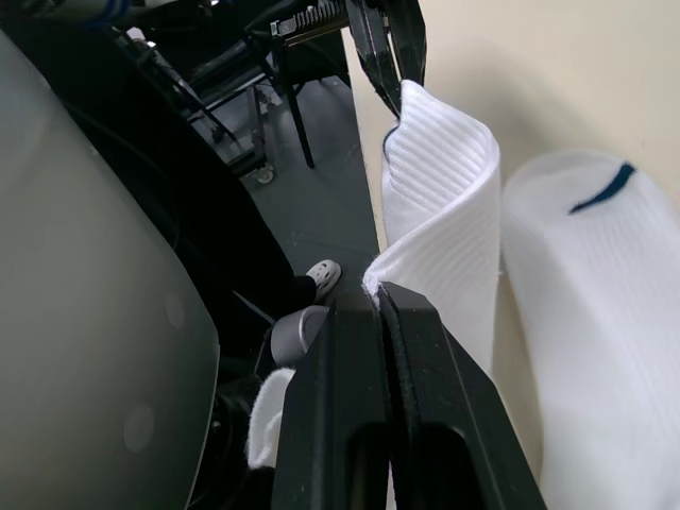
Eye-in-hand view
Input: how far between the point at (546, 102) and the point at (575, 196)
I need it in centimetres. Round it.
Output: Roughly 10 centimetres
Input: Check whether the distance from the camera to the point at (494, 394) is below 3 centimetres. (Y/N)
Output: N
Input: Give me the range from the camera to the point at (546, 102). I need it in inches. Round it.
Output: Roughly 12 inches
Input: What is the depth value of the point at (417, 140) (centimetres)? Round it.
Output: Roughly 13 centimetres
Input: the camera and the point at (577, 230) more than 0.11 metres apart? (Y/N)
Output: Y
